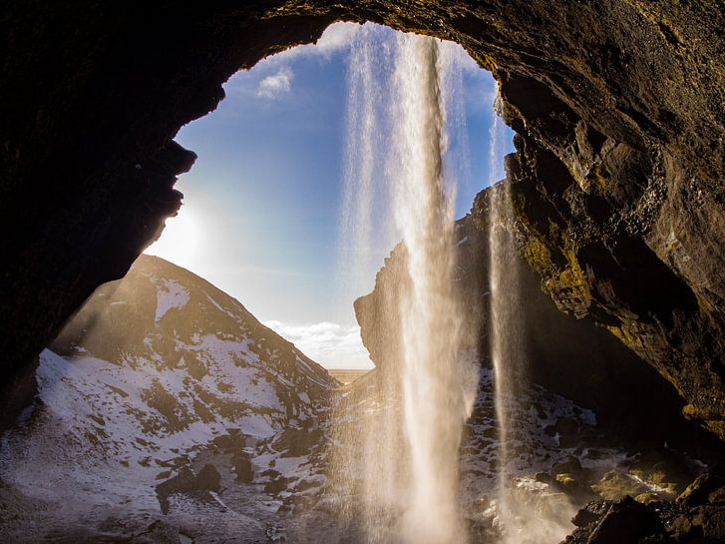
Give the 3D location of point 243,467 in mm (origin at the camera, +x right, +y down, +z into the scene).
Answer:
(-7494, 12407, 25660)

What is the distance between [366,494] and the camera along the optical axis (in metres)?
21.0

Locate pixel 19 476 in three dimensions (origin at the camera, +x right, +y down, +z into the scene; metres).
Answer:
(-16.10, 9.62, 19.35)

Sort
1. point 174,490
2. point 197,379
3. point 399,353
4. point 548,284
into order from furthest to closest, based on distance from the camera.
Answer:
point 197,379, point 399,353, point 174,490, point 548,284

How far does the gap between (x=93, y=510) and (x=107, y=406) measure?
13991 millimetres

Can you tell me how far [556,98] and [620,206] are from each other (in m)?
3.19

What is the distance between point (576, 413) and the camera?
25024mm

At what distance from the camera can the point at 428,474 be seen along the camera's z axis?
2194cm

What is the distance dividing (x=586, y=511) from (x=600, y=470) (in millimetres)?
8190

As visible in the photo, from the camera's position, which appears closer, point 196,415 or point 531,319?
point 531,319

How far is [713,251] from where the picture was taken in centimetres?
709

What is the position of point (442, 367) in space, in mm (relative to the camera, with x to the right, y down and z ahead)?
(5800, 6939, 28831)

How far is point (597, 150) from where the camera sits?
9.59 meters

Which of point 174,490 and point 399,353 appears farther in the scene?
point 399,353

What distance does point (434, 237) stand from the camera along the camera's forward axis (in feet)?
104

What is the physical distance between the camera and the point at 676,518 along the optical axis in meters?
10.1

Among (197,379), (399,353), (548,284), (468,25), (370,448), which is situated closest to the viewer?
(468,25)

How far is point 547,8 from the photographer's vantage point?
6743 millimetres

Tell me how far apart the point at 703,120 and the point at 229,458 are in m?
31.3

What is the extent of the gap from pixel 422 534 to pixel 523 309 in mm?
16921

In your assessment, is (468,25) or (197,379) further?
(197,379)

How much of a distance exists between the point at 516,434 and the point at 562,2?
907 inches

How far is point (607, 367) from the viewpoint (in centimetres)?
2454
